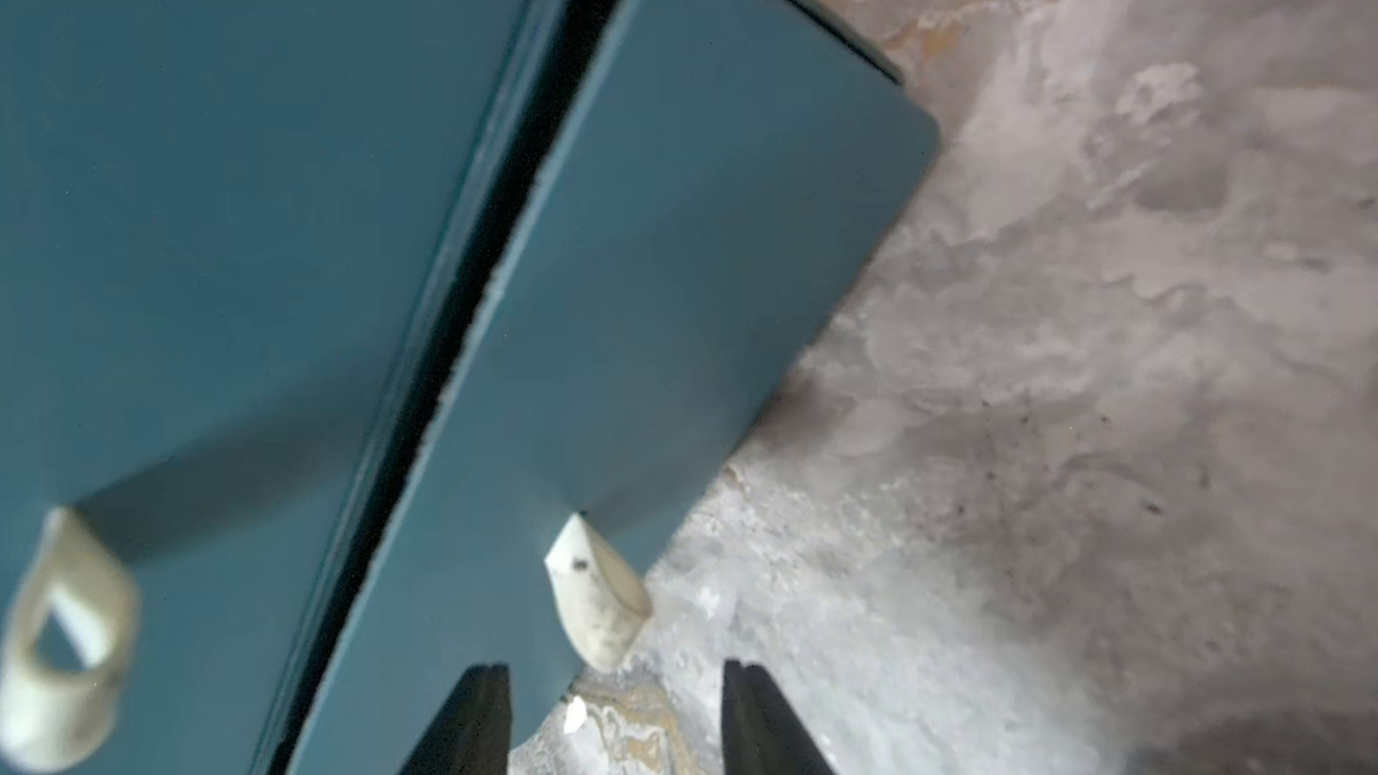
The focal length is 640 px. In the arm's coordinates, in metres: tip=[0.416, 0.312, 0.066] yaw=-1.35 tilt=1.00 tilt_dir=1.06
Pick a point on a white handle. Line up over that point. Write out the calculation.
White handle: pixel (53, 708)
Where the gripper would land: (815, 630)
Error right in the image ≈ -0.014 m
Error up in the image ≈ 0.009 m (measured in the arm's xy plane; from this camera angle, the point appears below the landing spot)
Image right, in the arm's axes = (cos(yaw), sin(yaw)) = (cos(-1.35), sin(-1.35)) = (0.219, -0.976)
Image up, in the arm's axes = (-sin(yaw), cos(yaw)) = (0.976, 0.219)
Move = error right * image right + error up * image up = -0.014 * (0.219, -0.976) + 0.009 * (0.976, 0.219) = (0.006, 0.016) m
Goal = tip + move = (0.416, 0.312) + (0.006, 0.016) = (0.422, 0.328) m
Length of the move = sqrt(0.006^2 + 0.016^2) = 0.017 m
Already lined up (within 0.02 m)? 0.017 < 0.02, so yes
